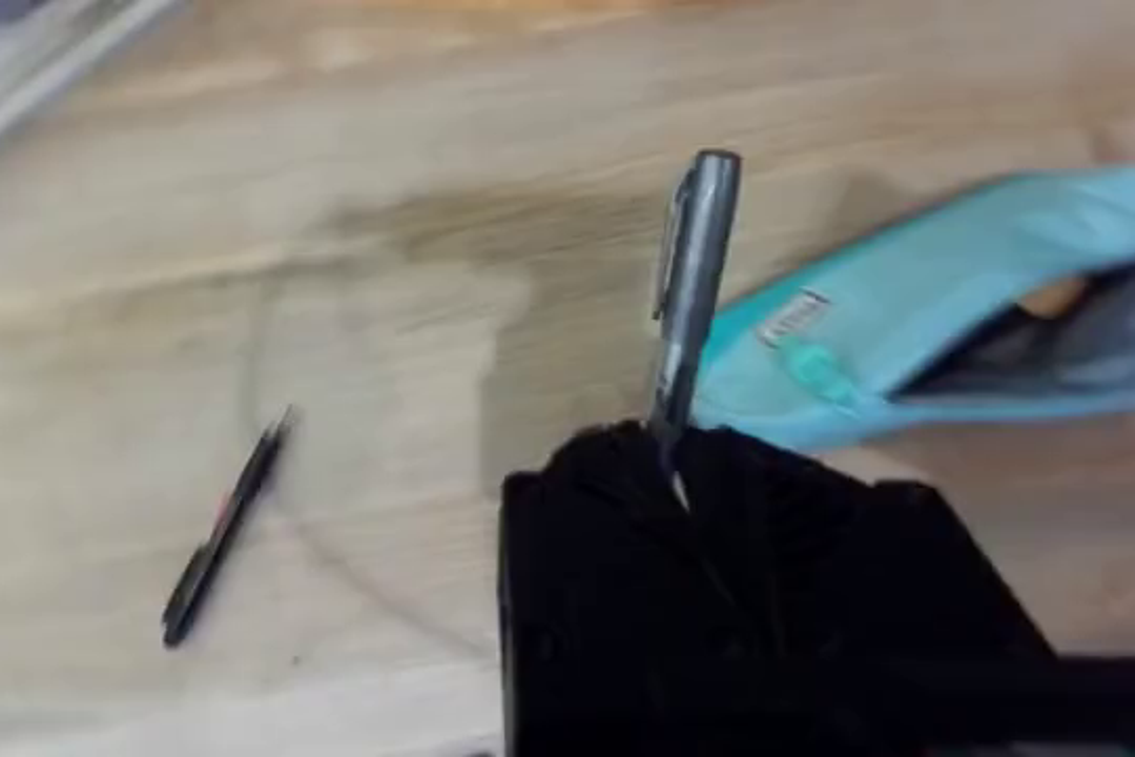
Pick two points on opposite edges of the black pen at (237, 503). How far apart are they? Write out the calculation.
True size ≈ 14.3 cm
Opposite edges: (164, 643), (286, 412)
Size in the image = √((286 - 164)² + (643 - 412)²) = 261 px
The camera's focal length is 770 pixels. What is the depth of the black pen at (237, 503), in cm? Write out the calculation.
Distance = focal length × true size / size in the image = 770 × 14.3 / 261 = 42.2 cm
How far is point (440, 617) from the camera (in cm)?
42.3
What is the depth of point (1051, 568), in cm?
41.8
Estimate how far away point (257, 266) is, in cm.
40.5
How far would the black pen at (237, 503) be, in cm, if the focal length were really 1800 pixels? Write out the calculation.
Distance = focal length × true size / size in the image = 1800 × 14.3 / 261 = 98.6 cm
